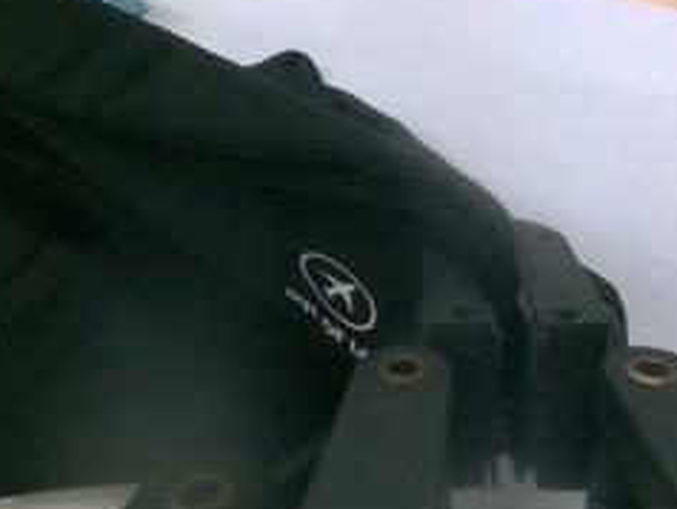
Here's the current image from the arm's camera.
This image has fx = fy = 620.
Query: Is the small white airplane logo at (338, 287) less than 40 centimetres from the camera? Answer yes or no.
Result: yes
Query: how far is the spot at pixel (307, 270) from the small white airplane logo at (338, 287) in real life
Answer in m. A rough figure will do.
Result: 0.01 metres
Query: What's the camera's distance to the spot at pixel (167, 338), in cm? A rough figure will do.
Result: 23 centimetres
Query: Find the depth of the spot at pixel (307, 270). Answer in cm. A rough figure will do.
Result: 15 centimetres
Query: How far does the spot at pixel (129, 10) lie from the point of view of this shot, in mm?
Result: 457 millimetres
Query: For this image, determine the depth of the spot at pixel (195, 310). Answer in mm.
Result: 230 millimetres
